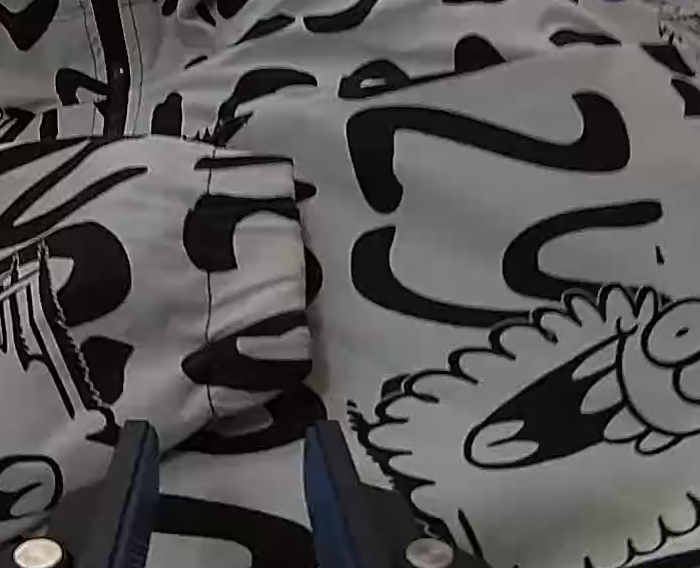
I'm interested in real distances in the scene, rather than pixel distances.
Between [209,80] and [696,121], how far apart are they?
228 millimetres

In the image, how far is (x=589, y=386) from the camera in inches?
6.97

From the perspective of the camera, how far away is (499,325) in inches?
7.71

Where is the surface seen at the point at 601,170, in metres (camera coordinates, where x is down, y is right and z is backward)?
(-0.042, 0.098, -0.219)

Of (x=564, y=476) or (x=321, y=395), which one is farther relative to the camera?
(x=321, y=395)

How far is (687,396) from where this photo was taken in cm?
16.8

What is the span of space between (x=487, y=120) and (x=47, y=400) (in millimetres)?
193

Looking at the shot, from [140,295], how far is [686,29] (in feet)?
0.920

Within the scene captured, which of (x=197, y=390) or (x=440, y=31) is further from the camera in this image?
(x=440, y=31)

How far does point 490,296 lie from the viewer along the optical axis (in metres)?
0.202

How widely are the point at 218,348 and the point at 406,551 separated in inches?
4.48

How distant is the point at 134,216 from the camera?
0.679 ft

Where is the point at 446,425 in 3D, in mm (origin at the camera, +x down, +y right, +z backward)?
(42, 29, -178)

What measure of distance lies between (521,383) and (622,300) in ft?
0.149

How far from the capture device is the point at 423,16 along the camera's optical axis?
0.928 ft

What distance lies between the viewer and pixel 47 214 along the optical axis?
0.712 ft

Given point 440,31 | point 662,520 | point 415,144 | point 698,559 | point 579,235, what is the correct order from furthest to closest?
point 440,31, point 415,144, point 579,235, point 662,520, point 698,559

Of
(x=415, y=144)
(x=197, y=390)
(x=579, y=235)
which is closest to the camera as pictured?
(x=197, y=390)

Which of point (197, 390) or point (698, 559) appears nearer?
point (698, 559)

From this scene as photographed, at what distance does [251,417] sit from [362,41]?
0.191 metres

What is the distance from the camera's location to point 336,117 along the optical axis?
24.3 cm

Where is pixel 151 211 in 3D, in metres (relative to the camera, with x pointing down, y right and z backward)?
(-0.026, -0.070, -0.208)

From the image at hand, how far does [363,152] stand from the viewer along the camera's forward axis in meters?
0.235
